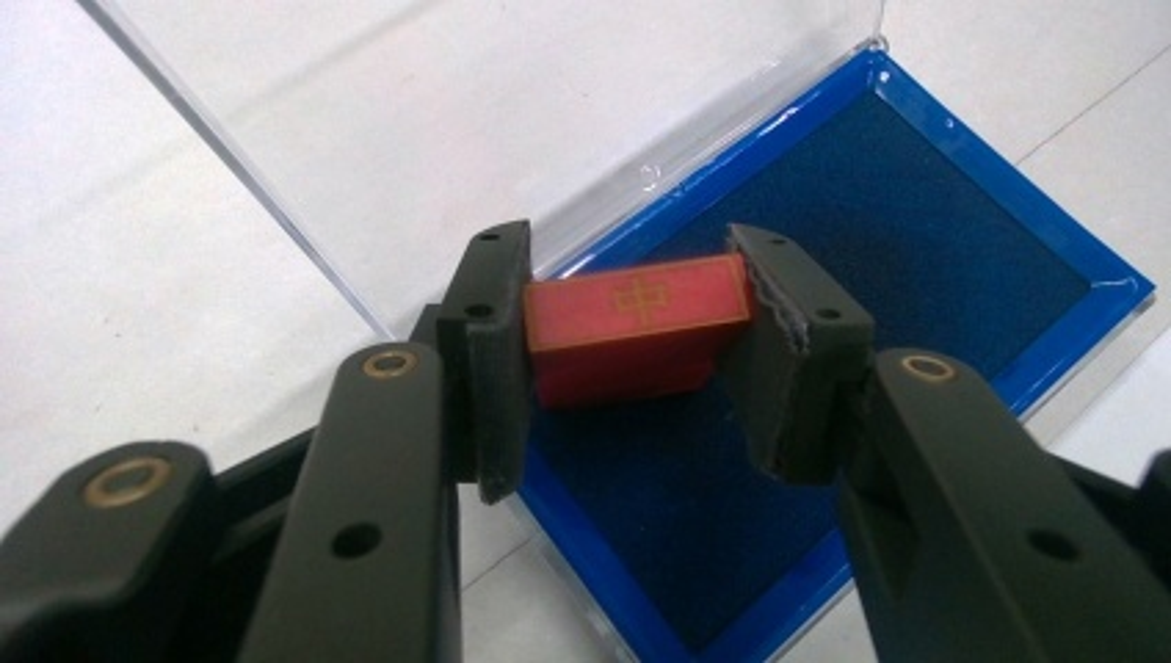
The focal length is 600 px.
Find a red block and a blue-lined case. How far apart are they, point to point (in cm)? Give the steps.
Red block: at (636, 327), depth ≈ 7.8 cm
Blue-lined case: at (965, 261), depth ≈ 13.2 cm
Difference across the image ≈ 7.9 cm
Depth difference = 13.2 − 7.8 = 5.4 cm
Distance = √(difference across the image² + depth difference²) = √(7.9² + 5.4²) = 9.6 cm
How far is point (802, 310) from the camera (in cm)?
7.2
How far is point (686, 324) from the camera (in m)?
0.078
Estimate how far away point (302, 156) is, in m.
0.156
